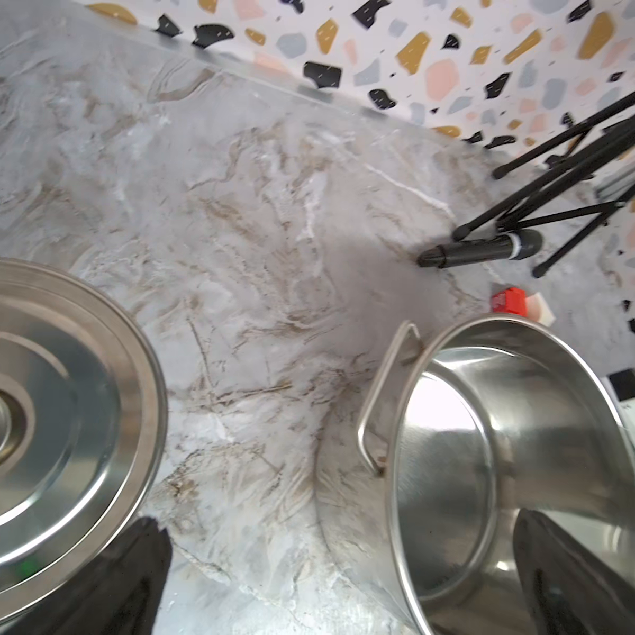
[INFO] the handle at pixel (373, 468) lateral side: right
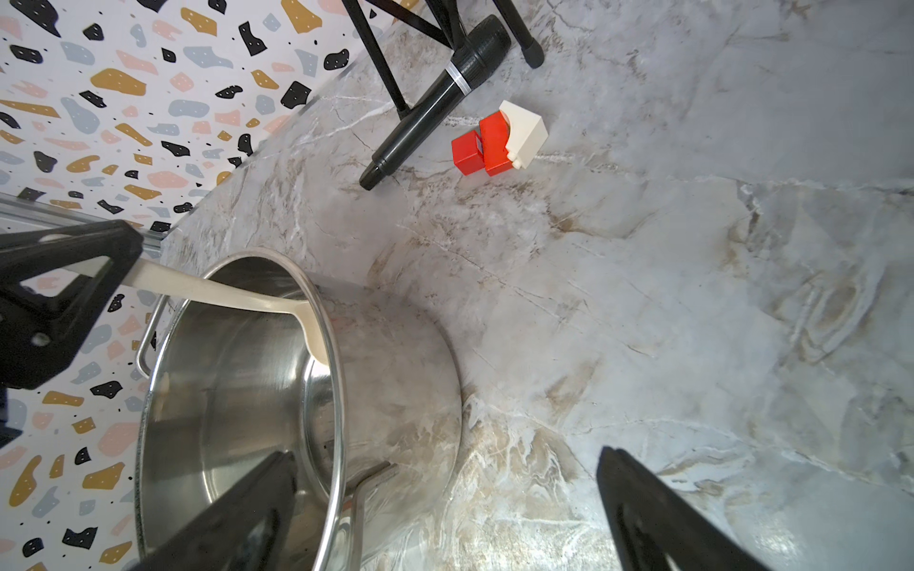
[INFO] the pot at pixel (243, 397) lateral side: left
